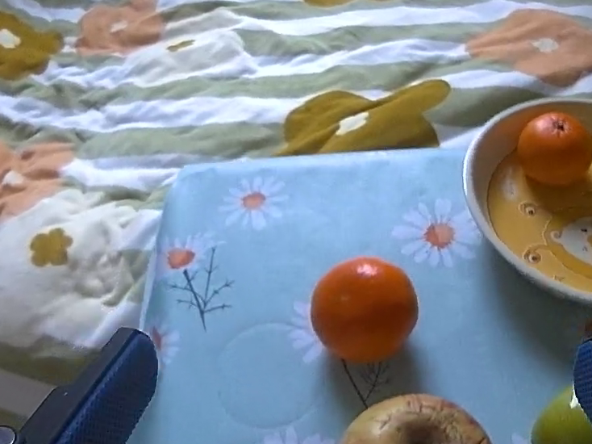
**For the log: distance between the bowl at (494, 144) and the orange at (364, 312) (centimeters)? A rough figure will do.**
18 cm

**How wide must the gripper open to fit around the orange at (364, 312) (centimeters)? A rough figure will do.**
6 cm

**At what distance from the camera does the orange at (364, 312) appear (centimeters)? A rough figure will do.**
26 cm

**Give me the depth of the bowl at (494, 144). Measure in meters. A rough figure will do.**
0.37 m

